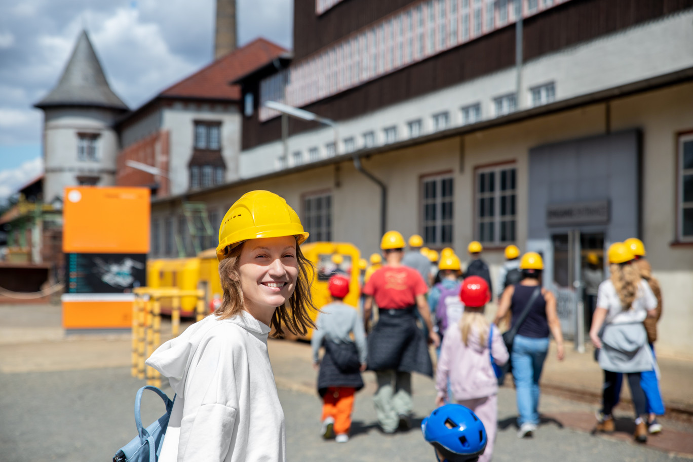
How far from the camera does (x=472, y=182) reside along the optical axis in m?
18.0

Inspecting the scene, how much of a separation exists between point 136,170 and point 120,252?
129 ft

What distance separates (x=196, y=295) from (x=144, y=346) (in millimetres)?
1173

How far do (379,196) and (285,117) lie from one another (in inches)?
487

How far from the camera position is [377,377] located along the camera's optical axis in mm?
7359

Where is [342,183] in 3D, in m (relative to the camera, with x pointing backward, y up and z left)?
(-23.73, 1.56, 0.13)

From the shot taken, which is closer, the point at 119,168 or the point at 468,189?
the point at 468,189

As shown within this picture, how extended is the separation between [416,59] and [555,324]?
58.0ft

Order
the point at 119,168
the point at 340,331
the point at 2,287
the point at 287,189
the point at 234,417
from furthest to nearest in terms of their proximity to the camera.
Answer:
the point at 119,168 > the point at 2,287 > the point at 287,189 > the point at 340,331 > the point at 234,417

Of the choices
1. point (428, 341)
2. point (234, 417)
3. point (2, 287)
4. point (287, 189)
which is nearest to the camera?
point (234, 417)

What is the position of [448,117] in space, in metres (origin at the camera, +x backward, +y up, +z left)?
(-22.47, 3.55, -3.19)

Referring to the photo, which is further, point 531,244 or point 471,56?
point 471,56

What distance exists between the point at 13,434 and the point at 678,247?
1113 centimetres

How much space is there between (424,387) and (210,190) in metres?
24.2

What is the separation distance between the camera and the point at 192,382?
1.87m

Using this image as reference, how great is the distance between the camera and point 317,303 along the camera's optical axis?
50.0 ft

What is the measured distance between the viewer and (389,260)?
8.05 m

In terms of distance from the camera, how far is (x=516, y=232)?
16750 millimetres

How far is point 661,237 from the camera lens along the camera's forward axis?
1328cm

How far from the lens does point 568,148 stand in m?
15.3

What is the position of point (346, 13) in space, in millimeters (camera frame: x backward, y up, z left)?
(-28078, 8467, -10)

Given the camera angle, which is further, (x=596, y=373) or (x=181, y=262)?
(x=181, y=262)

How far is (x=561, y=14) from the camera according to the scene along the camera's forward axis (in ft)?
58.9
